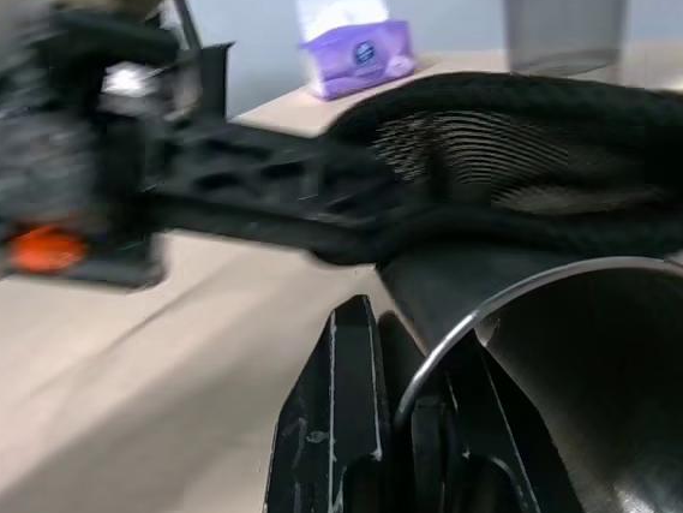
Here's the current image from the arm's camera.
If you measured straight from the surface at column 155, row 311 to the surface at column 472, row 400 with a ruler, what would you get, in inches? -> approx 9.4 inches
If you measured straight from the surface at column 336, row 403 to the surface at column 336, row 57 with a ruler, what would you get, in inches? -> approx 22.2 inches
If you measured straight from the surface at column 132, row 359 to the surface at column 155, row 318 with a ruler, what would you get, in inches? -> approx 1.2 inches
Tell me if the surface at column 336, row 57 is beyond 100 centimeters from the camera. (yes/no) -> no
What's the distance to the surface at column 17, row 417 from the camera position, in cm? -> Roughly 21.9 centimeters.
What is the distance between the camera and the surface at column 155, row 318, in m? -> 0.261 meters from the camera.
